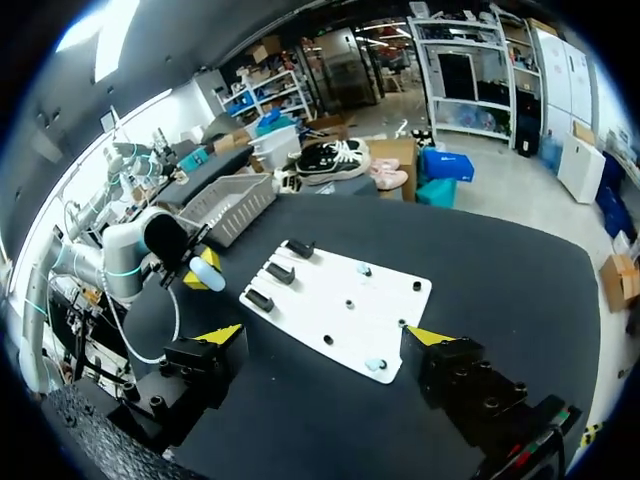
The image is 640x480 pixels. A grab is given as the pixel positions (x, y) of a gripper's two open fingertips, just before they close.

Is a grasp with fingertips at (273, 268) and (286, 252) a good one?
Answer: No

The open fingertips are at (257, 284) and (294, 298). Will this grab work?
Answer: No

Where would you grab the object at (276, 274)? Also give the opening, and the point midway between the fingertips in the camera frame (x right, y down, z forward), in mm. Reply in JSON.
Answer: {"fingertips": [[269, 290], [290, 261]], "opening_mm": 68, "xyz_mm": [-78, 44, 369]}

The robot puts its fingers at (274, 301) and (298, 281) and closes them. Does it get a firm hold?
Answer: No

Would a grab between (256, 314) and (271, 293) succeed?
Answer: Yes

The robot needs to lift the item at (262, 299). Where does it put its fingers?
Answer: [[256, 314], [271, 294]]

